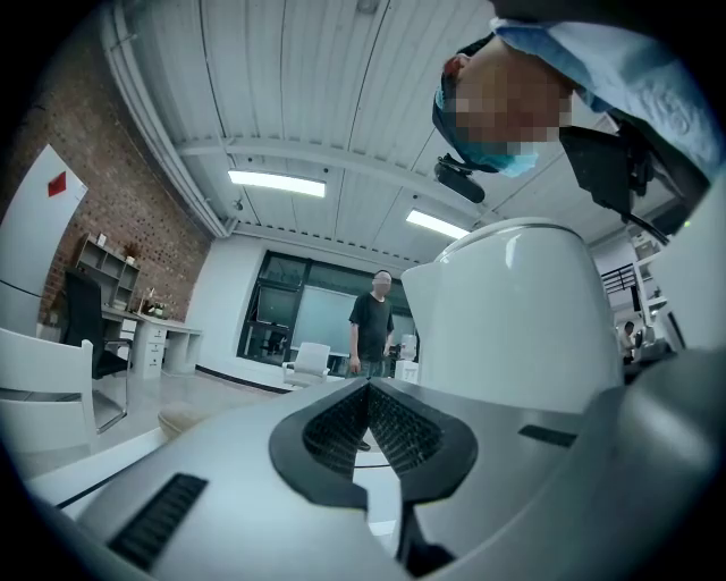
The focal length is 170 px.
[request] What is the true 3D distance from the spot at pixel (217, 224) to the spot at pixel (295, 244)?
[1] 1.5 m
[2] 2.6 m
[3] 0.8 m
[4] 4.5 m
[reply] 1
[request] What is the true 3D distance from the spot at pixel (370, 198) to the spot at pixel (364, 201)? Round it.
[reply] 0.1 m
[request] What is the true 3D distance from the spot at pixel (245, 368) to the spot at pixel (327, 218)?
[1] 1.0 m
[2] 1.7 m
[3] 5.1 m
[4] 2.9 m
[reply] 4
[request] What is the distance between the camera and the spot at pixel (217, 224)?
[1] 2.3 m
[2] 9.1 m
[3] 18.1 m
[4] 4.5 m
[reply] 1
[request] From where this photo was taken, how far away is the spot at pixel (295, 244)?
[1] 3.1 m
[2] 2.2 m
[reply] 1
